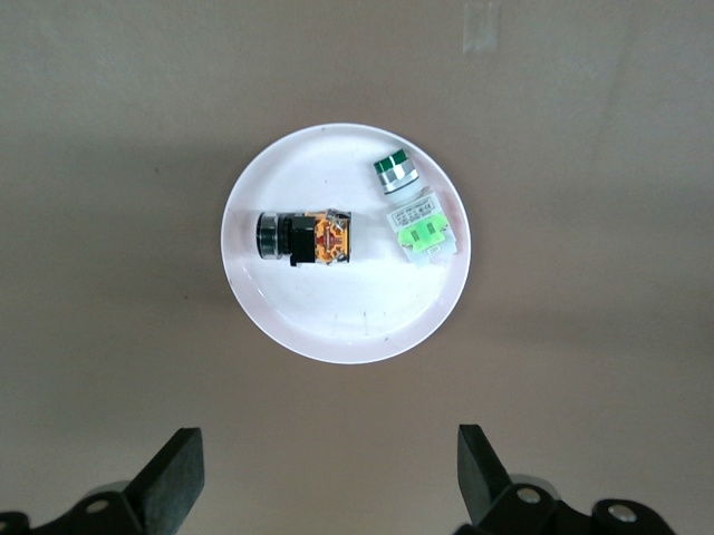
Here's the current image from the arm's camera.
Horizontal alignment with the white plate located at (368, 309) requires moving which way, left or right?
Relative to my fingers, the white plate located at (368, 309) is on my right.
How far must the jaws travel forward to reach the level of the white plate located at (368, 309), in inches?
Along the tool axis, the white plate located at (368, 309) sits beyond the tool tip by 7.5 in.
